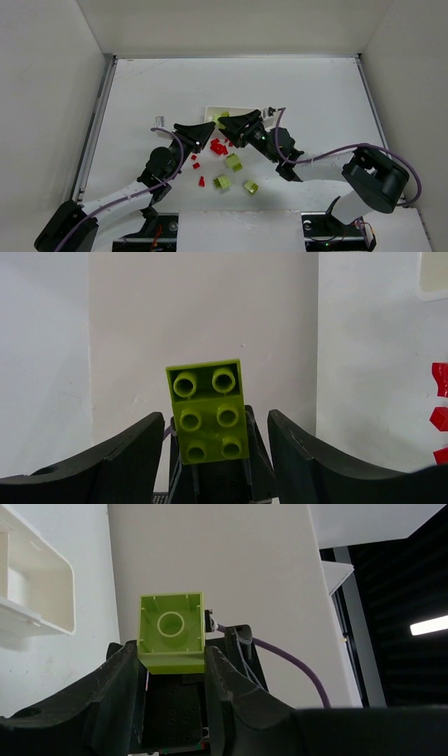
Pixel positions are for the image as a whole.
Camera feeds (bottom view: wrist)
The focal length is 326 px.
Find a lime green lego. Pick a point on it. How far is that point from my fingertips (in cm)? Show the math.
Where the fingertips would meet: at (175, 651), depth ~ 14.9 cm
Lime green lego: at (171, 624), depth ~ 16.3 cm
Forward = object depth - fingertip depth = 16.3 - 14.9 = 1.4 cm
Right of the fingertips ~ -0.3 cm
Down from the fingertips ~ -1.2 cm
Total distance = sqrt(forward**2 + right**2 + down**2) = sqrt(1.4**2 + (-0.3)**2 + (-1.2)**2) = 1.9 cm
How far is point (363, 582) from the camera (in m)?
3.529
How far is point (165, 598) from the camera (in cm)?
16.2
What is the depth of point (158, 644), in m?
0.160
